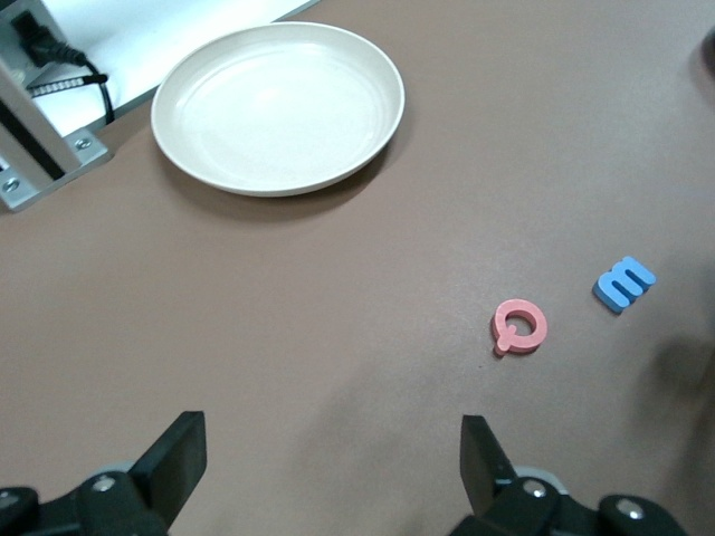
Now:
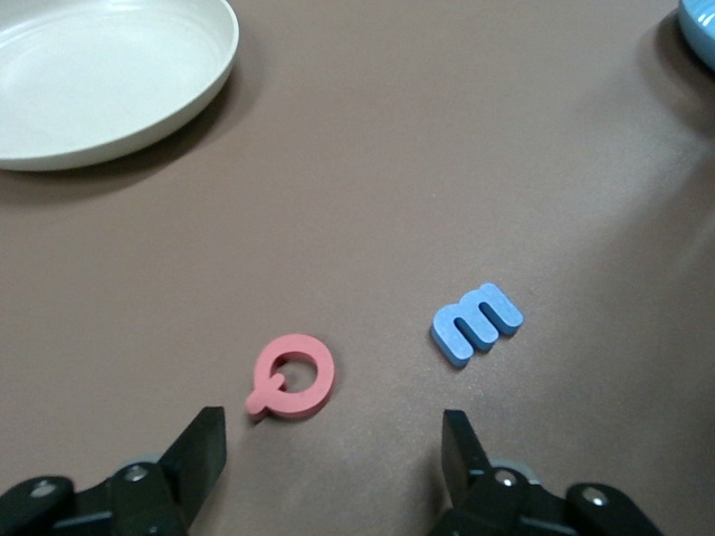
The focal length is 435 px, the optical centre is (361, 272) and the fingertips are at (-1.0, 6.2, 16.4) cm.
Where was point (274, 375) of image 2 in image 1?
[509, 326]
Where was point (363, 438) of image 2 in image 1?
[570, 361]
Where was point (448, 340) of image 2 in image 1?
[611, 295]
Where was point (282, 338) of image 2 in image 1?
[506, 302]
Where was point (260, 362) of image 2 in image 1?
[497, 318]
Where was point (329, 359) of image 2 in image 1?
[540, 313]
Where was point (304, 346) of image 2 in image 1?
[521, 306]
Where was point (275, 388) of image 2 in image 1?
[512, 333]
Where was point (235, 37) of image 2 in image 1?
[401, 92]
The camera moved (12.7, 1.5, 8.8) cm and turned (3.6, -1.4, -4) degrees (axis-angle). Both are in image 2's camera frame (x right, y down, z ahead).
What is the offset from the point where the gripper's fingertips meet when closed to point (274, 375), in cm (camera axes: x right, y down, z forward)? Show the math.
Same point in image 1: (509, 326)
Lens distortion: small
With the camera's turn undone = (509, 326) rotated by (-3.6, 1.4, 4) degrees = (517, 365)
Parallax in x = 517 − 274 = 243 px
Pixels from centre = 517 − 361 = 156 px
Depth = (focal length × move right − pixels from centre × move ahead) ÷ parallax = (435 × 12.7 − 156 × 8.8) ÷ 243 = (5524.5 − 1372.8) ÷ 243 = 4151.7 ÷ 243 = 17.1 cm
Right of the camera = (x − centre x) × depth ÷ focal length = (274 − 361) × 17.1 ÷ 435 = -3.4 cm
Down from the camera = (y − centre y) × depth ÷ focal length = (375 − 272) × 17.1 ÷ 435 = 4.0 cm
From the fingertips = (right, down, depth) − fingertips = (-3.4, 4.0, 17.1) − (-1.0, 6.2, 16.4) = (-2.4, -2.2, 0.7) cm
If I closed now, would that point be between the fingertips? no
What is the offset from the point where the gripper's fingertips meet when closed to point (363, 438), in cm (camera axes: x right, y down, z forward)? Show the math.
Same point in image 1: (570, 361)
Lens distortion: small
With the camera's turn undone = (570, 361) rotated by (-3.6, 1.4, 4) degrees = (579, 406)
Parallax in x = 579 − 363 = 216 px
Pixels from centre = 579 − 361 = 218 px
Depth = (focal length × move right − pixels from centre × move ahead) ÷ parallax = (435 × 12.7 − 218 × 8.8) ÷ 216 = (5524.5 − 1918.4) ÷ 216 = 3606.1 ÷ 216 = 16.7 cm
Right of the camera = (x − centre x) × depth ÷ focal length = (363 − 361) × 16.7 ÷ 435 = 0.1 cm
Down from the camera = (y − centre y) × depth ÷ focal length = (438 − 272) × 16.7 ÷ 435 = 6.4 cm
From the fingertips = (right, down, depth) − fingertips = (0.1, 6.4, 16.7) − (-1.0, 6.2, 16.4) = (1.1, 0.2, 0.3) cm
If I closed now, would that point be between the fingertips? yes
